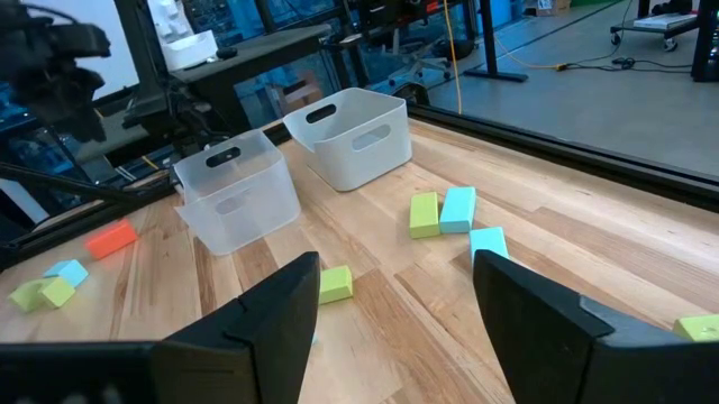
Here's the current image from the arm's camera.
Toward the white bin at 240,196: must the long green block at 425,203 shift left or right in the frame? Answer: left
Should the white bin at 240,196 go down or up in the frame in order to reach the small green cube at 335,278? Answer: down
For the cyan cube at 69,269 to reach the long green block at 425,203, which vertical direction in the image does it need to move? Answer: up
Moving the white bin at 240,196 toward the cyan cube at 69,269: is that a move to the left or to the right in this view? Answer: left
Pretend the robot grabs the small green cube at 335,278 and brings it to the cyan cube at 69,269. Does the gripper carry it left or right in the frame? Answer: left
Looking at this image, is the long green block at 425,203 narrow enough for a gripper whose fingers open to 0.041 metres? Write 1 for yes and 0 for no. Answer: 1
